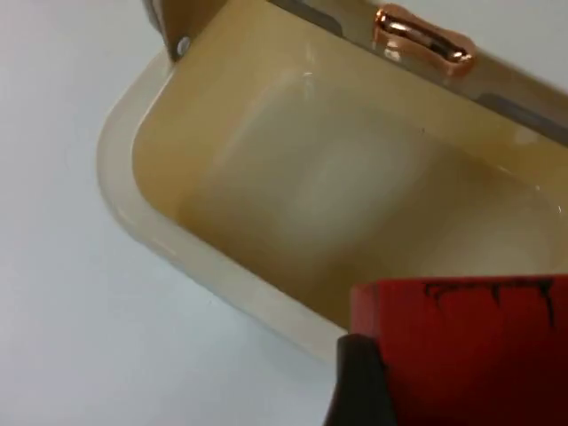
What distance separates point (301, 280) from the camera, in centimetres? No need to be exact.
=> Its depth is about 45 cm.
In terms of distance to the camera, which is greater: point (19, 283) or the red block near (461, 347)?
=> Farther: point (19, 283)
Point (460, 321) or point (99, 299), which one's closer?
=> Pretty sure it's point (460, 321).
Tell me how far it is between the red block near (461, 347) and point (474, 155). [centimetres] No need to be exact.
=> About 41 cm.
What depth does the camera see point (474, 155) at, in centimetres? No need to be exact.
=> The depth is 48 cm.
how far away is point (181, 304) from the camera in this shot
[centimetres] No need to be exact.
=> 45 cm or so.
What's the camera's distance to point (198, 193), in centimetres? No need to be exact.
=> Somewhere near 49 cm.
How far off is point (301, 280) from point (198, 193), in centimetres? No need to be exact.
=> Somewhere around 12 cm.
